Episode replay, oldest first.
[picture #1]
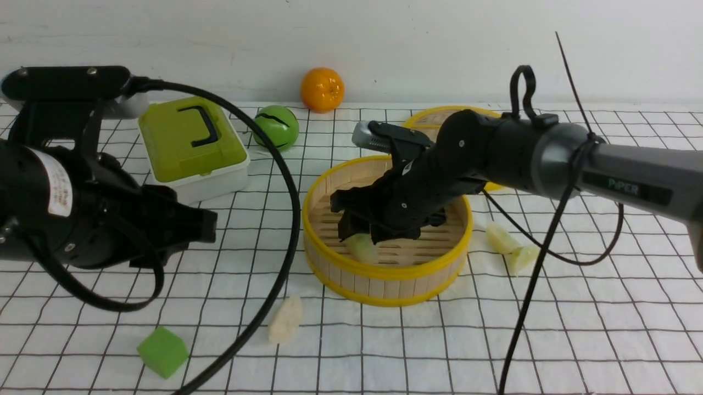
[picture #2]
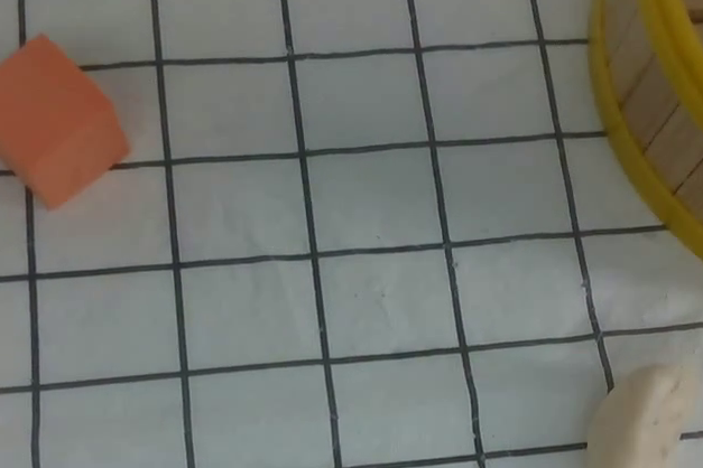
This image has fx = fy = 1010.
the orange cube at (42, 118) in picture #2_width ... 1.6 inches
